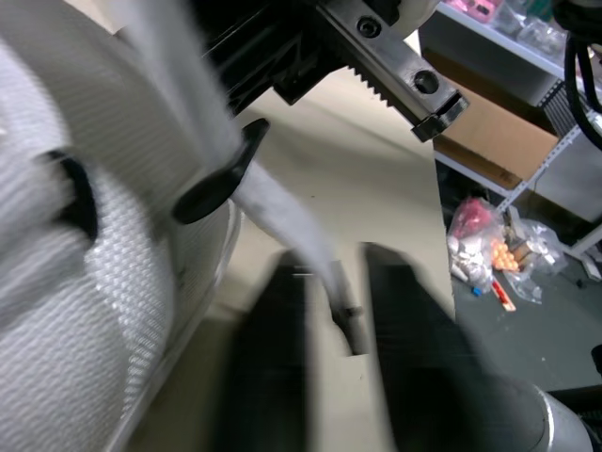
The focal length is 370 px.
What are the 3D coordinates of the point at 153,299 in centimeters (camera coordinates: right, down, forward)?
(-2.8, 1.4, 6.9)

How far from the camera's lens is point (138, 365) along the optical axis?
0.070 meters

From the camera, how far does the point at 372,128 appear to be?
0.257 metres

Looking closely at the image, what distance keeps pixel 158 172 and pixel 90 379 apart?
1.50 inches

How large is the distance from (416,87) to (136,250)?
0.257 ft

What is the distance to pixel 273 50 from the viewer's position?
0.104 m

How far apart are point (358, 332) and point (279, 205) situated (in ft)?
0.108

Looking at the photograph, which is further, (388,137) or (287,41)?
(388,137)

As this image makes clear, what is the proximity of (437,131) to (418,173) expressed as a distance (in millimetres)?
147

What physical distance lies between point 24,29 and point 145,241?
0.041m

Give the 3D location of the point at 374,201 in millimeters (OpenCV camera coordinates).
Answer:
(39, -13, 200)

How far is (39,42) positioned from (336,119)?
199 millimetres

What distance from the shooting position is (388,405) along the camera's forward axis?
6.7 cm

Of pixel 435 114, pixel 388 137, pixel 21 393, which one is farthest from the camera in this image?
pixel 388 137

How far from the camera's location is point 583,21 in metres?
0.177

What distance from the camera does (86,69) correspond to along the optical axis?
0.223 feet

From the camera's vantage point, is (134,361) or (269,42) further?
(269,42)

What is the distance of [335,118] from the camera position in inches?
9.64

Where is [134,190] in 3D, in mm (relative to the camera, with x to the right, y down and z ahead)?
(-30, -6, 66)

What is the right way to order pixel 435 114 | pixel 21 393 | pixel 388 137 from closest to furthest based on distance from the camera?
pixel 21 393 < pixel 435 114 < pixel 388 137

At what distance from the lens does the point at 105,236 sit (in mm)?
61

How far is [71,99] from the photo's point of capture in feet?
0.204

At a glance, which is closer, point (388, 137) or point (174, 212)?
point (174, 212)
